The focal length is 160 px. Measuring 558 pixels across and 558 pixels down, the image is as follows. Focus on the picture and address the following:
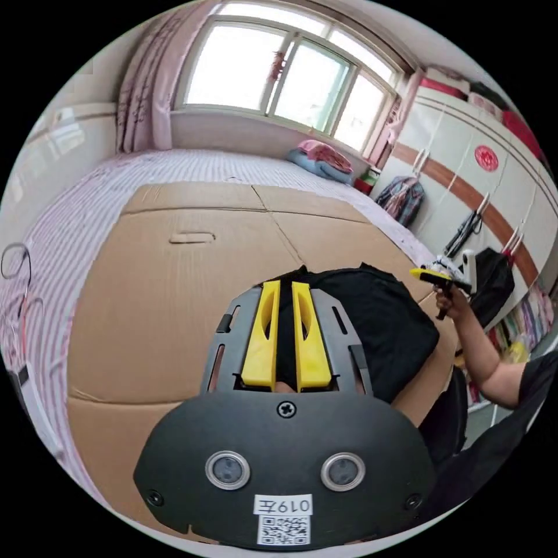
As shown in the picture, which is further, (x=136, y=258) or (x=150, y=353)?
(x=136, y=258)

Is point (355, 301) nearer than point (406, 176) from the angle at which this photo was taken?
Yes

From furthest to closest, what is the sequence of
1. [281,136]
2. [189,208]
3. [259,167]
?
[281,136]
[259,167]
[189,208]

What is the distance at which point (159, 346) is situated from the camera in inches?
11.23

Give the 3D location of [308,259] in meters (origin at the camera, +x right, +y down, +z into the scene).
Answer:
(0.113, -0.098, 0.641)

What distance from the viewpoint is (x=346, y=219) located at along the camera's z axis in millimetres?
1120

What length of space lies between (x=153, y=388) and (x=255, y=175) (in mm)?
1652

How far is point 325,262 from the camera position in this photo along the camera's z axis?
26.08 inches

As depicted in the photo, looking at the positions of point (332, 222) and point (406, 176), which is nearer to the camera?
point (332, 222)

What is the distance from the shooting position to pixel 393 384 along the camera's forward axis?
343 millimetres

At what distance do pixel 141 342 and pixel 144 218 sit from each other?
0.557 m

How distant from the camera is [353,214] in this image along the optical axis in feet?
4.177

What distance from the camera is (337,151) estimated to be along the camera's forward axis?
8.823 ft

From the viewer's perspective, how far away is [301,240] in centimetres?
72.3

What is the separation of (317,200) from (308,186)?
0.483 m

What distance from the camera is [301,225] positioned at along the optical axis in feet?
2.682

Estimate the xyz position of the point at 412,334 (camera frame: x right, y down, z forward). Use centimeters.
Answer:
(51.3, 19.6, 49.2)

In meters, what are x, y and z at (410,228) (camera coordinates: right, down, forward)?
(2.670, -1.139, 2.629)

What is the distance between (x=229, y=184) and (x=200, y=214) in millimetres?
465

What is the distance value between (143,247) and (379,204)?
3.906 metres

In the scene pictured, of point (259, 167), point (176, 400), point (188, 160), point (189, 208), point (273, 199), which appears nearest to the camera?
point (176, 400)

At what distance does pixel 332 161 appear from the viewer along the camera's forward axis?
2137mm

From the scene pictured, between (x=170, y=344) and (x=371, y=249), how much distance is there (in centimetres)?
107.4
